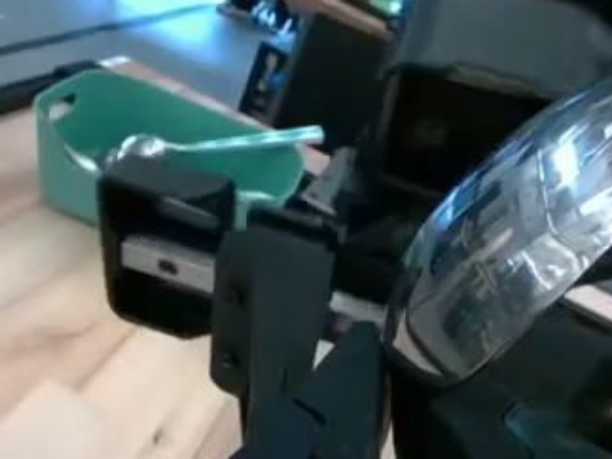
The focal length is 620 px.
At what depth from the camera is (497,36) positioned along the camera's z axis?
0.143 metres

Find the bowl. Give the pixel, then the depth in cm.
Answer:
[408, 338], 8.1 cm

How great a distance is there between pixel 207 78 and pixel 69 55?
0.671m

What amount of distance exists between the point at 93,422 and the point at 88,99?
0.303m

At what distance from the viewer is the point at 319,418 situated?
0.227 feet

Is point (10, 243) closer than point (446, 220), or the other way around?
point (446, 220)

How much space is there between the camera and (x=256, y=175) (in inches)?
22.02

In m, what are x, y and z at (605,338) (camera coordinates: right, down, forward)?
(0.072, 0.026, 0.144)

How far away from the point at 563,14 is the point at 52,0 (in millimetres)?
3830

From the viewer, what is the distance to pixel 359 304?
172mm

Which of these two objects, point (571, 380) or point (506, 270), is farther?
point (571, 380)

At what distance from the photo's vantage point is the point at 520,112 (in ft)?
0.470

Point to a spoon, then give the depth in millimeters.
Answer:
(232, 143), 546 millimeters

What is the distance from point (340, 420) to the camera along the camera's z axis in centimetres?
6.9

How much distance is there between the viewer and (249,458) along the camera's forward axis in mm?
61

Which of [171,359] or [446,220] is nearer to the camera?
[446,220]

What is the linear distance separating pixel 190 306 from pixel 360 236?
0.057 meters

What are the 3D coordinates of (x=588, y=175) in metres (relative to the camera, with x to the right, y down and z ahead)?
(0.036, -0.007, 0.077)

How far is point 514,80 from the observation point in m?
0.138
